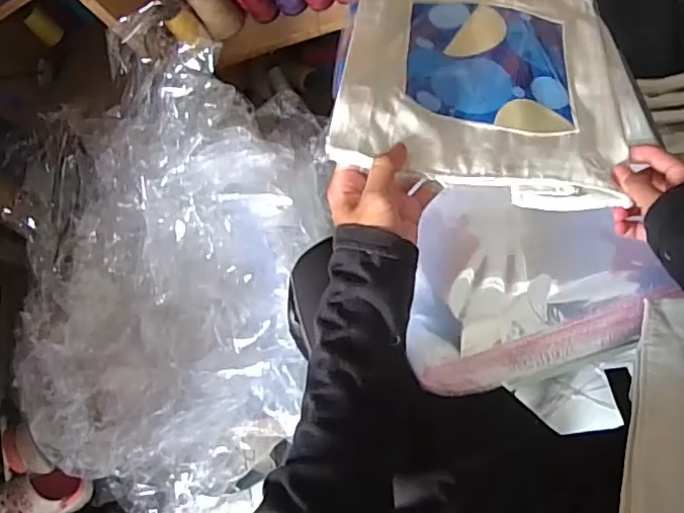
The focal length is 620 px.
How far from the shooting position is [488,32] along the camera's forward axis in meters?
0.541

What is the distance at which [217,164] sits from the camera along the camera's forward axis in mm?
815

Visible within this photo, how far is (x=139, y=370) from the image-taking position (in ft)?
2.723

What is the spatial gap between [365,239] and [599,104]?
246mm

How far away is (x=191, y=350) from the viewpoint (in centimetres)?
78.8

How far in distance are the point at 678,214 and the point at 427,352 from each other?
254 millimetres

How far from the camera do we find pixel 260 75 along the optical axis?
1.221 metres

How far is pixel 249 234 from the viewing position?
0.812 m

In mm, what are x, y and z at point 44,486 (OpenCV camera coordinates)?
(-537, 374, 935)

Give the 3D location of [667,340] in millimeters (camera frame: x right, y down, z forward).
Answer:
(260, 68, 449)

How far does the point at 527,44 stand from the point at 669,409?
346 mm

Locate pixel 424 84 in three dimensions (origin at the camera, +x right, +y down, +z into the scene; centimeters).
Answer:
(6.7, -14.8, 51.7)

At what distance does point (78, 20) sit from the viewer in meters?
1.103

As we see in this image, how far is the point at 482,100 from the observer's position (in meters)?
0.495

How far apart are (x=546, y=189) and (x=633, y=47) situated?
1.450 ft

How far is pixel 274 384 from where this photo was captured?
0.702 m
